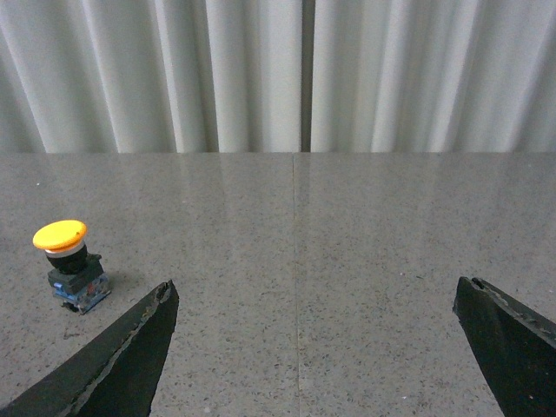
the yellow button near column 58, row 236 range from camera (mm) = 271
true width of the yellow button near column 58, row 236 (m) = 0.036
